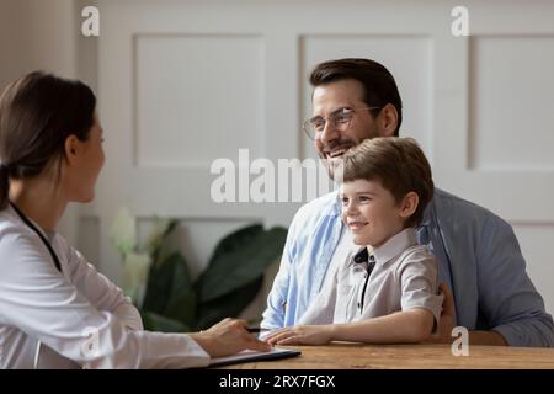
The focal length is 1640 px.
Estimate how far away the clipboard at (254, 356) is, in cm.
279.6
